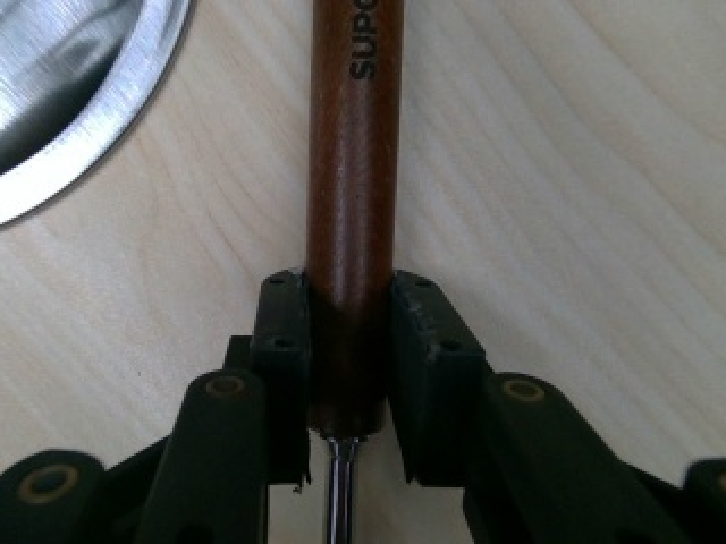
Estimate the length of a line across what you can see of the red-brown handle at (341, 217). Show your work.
Actual span ~ 1.5 cm
Edge pixels: (306, 216), (393, 219)
Span in pixels = sqrt((393 - 306)**2 + (219 - 216)**2) = 87 px
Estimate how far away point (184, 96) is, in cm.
10.9
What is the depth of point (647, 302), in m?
0.11
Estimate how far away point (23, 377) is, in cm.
11.2
